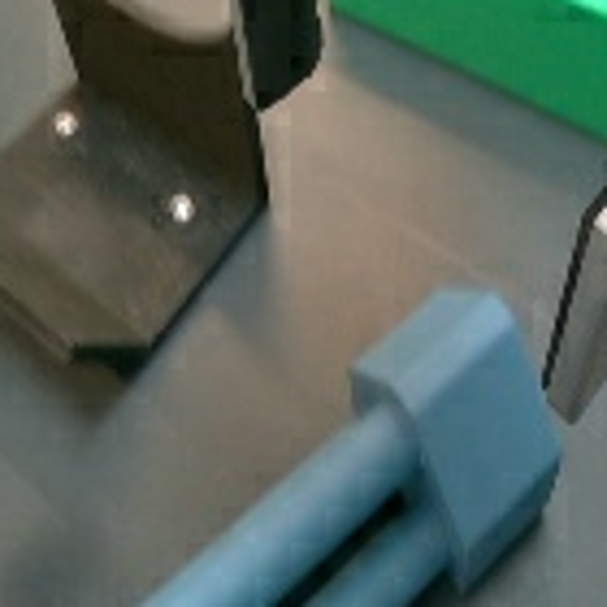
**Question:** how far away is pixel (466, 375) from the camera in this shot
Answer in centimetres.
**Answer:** 19.5 cm from the camera.

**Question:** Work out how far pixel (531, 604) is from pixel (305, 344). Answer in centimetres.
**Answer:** Close to 11.5 cm.

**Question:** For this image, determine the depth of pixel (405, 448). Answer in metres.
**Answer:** It's 0.197 m away.

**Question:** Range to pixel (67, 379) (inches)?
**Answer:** Estimated at 11.1 in.

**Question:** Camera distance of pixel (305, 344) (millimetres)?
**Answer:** It's 277 mm away.

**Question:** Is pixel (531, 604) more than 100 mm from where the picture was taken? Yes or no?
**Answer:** yes

